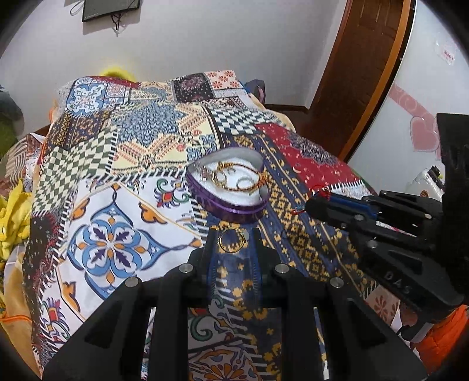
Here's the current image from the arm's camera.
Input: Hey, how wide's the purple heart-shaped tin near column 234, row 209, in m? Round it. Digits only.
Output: 0.09
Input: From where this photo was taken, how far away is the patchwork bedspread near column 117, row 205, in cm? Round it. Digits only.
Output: 17
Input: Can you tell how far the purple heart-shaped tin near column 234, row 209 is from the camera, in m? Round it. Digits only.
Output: 0.18
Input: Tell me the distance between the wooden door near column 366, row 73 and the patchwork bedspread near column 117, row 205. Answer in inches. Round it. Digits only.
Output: 77
